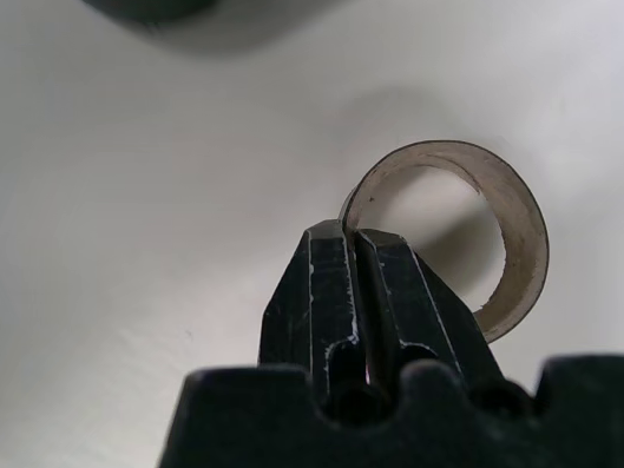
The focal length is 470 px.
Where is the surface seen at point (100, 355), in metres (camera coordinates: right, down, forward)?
(-0.051, 0.029, 0.113)

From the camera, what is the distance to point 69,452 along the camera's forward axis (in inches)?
4.42

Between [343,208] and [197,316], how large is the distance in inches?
1.77

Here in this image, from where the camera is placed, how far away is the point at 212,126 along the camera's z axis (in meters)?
0.116

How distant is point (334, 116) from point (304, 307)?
0.065 m

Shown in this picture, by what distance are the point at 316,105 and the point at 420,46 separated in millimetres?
33

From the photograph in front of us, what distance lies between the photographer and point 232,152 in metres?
0.116

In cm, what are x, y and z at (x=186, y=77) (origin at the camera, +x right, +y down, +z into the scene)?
(-3.1, -3.9, 11.5)

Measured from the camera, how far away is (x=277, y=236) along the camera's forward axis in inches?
4.57

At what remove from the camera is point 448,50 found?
125mm

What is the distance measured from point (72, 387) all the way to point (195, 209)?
5.2 cm

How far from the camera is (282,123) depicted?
118 millimetres

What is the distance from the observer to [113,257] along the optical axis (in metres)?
0.113

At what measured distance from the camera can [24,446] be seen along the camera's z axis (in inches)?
4.34

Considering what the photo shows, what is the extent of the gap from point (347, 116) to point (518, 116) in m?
0.048

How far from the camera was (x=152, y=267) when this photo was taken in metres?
0.114

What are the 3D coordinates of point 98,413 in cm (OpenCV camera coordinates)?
(-5.2, 4.3, 11.3)

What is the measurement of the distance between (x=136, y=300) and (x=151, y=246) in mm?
13
